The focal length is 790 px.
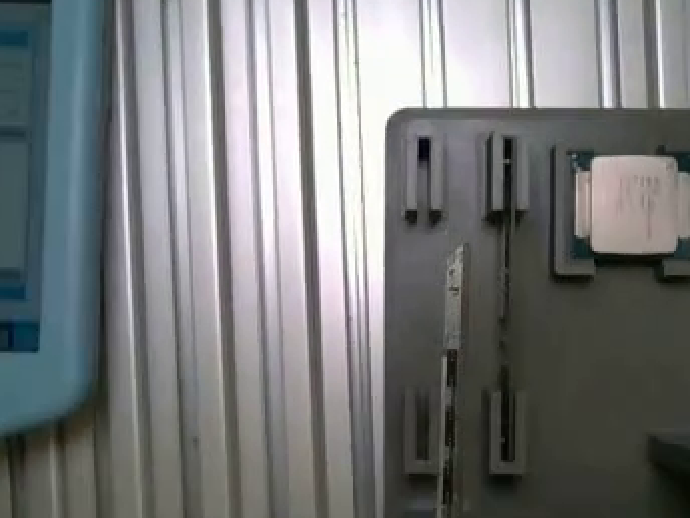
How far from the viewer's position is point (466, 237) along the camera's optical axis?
13.94 inches

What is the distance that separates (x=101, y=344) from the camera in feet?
1.205

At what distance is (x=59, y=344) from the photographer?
331 mm

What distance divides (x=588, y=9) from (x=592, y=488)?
217 mm

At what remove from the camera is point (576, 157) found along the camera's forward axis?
0.343 m

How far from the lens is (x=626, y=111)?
0.356 meters

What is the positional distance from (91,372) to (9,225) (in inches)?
2.79

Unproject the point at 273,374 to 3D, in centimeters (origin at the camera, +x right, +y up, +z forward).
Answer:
(-3.3, -5.3, 36.2)

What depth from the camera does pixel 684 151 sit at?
340 mm

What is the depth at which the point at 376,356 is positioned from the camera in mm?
358

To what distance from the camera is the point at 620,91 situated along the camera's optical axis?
36.3 cm

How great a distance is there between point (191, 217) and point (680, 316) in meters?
0.225

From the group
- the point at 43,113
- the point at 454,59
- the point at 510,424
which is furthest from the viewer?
the point at 454,59

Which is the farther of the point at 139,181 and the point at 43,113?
the point at 139,181

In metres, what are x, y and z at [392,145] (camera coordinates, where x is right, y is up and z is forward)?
(0.022, 0.050, 0.363)

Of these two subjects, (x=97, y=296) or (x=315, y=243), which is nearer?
(x=97, y=296)

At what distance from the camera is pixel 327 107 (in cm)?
37.2

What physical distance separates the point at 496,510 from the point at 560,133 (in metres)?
0.170

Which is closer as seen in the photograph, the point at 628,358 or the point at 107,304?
the point at 628,358

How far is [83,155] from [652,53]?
0.838 feet

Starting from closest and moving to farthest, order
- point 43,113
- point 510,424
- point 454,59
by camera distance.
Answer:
point 510,424 < point 43,113 < point 454,59

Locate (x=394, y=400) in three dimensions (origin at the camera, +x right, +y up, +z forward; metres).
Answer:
(0.022, -0.064, 0.349)
